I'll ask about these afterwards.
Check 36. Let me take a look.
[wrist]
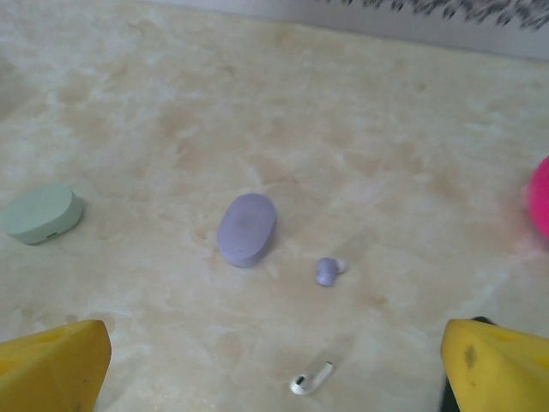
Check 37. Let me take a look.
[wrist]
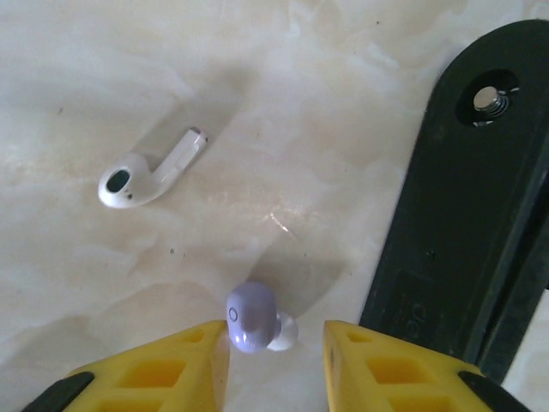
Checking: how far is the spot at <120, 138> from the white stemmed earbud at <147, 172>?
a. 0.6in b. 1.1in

a. 0.6in

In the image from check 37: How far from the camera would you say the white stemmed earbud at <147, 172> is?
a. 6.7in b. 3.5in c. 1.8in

b. 3.5in

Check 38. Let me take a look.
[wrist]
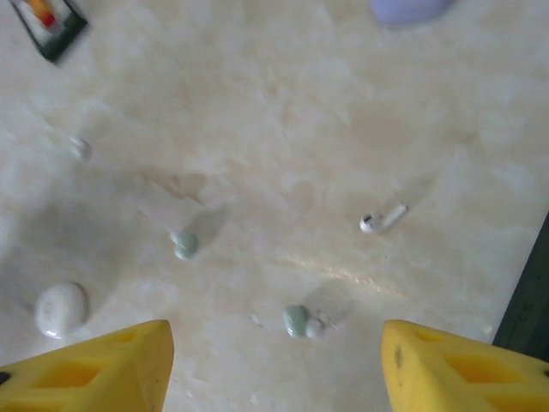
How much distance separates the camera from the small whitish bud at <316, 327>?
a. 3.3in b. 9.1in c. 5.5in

b. 9.1in

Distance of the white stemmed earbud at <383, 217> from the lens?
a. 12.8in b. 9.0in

b. 9.0in

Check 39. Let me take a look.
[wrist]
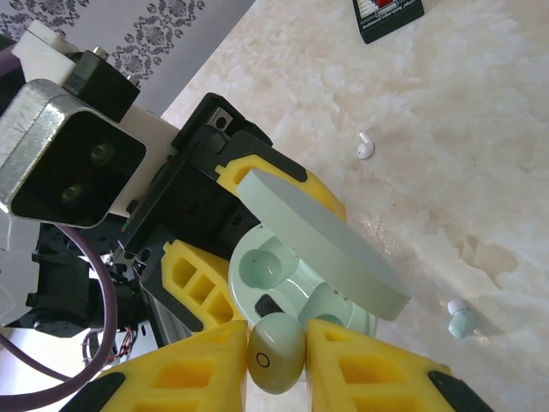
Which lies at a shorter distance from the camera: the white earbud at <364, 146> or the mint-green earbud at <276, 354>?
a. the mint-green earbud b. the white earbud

a. the mint-green earbud

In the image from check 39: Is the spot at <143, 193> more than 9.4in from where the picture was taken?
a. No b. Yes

a. No

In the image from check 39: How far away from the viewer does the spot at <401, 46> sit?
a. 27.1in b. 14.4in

b. 14.4in

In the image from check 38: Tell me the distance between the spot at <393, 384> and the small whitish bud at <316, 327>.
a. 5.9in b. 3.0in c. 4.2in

a. 5.9in

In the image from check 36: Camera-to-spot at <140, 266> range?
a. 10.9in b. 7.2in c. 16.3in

a. 10.9in

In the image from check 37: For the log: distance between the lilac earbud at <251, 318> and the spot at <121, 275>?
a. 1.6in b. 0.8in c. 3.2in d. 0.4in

a. 1.6in

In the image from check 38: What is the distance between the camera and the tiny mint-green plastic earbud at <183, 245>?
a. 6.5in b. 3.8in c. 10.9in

c. 10.9in

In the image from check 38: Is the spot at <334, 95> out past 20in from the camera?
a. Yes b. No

b. No

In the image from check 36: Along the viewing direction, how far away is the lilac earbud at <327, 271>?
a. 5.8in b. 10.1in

b. 10.1in

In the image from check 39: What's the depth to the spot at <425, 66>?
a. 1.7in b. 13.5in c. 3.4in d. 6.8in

b. 13.5in

